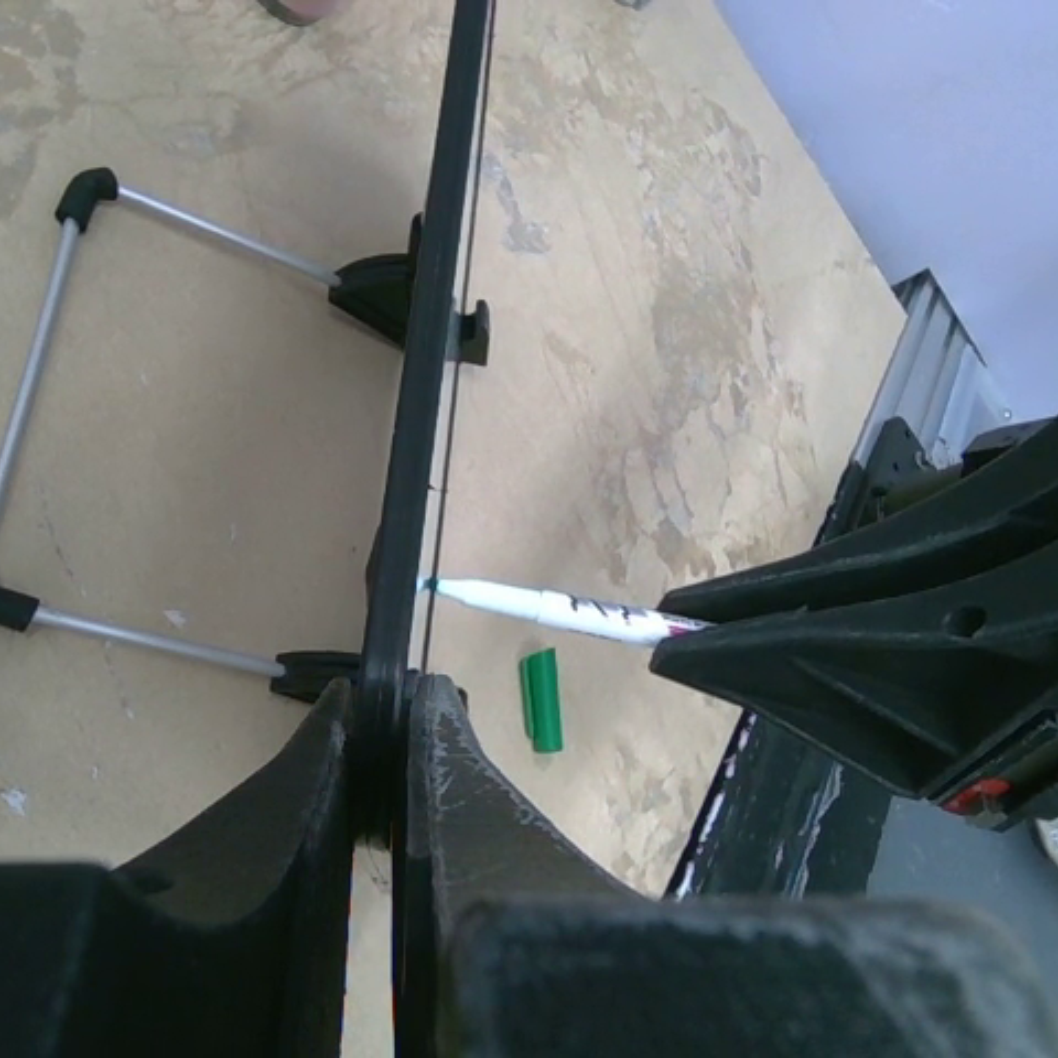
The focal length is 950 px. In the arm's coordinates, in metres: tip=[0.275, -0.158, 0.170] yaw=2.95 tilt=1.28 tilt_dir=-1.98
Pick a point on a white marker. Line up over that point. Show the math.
White marker: pixel (616, 622)
Going straight down, the gripper lands at: (85, 795)
Gap right in the image ≈ 0.107 m
Gap up in the image ≈ 0.045 m
Image right, in the arm's axes = (cos(yaw), sin(yaw)) = (cos(2.95), sin(2.95)) = (-0.982, 0.190)
Image up, in the arm's axes = (-sin(yaw), cos(yaw)) = (-0.190, -0.982)
Move = gap right × image right + gap up × image up = 0.107 × (-0.982, 0.190) + 0.045 × (-0.190, -0.982) = (-0.114, -0.024) m
Target = tip + move = (0.275, -0.158) + (-0.114, -0.024) = (0.161, -0.182) m
Length of the move = √((-0.114)² + (-0.024)²) = 0.116 m
Lined up to begin with (within 0.02 m)? 0.116 ≥ 0.02, so no
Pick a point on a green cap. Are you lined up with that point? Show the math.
Green cap: pixel (538, 666)
Going straight down, the gripper lands at: (85, 795)
Gap right in the image ≈ 0.173 m
Gap up in the image ≈ 0.064 m
Image right, in the arm's axes = (cos(yaw), sin(yaw)) = (cos(2.95), sin(2.95)) = (-0.982, 0.190)
Image up, in the arm's axes = (-sin(yaw), cos(yaw)) = (-0.190, -0.982)
Move = gap right × image right + gap up × image up = 0.173 × (-0.982, 0.190) + 0.064 × (-0.190, -0.982) = (-0.182, -0.030) m
Target = tip + move = (0.275, -0.158) + (-0.182, -0.030) = (0.093, -0.188) m
Length of the move = √((-0.182)² + (-0.030)²) = 0.184 m
Lined up (within 0.02 m)? 0.184 ≥ 0.02, so no
